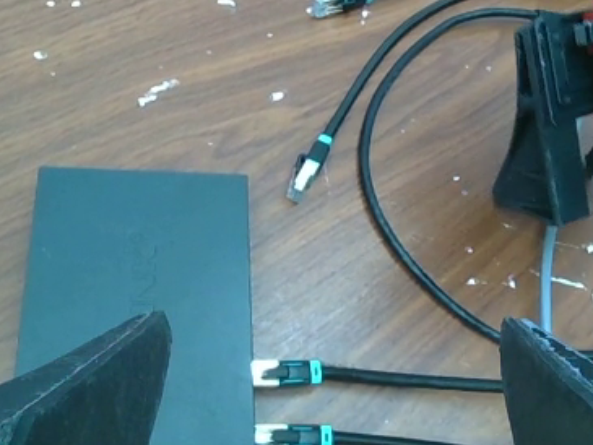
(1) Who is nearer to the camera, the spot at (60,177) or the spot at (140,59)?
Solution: The spot at (60,177).
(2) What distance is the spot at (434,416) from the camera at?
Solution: About 32.0 cm.
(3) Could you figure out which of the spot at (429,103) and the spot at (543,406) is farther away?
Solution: The spot at (429,103).
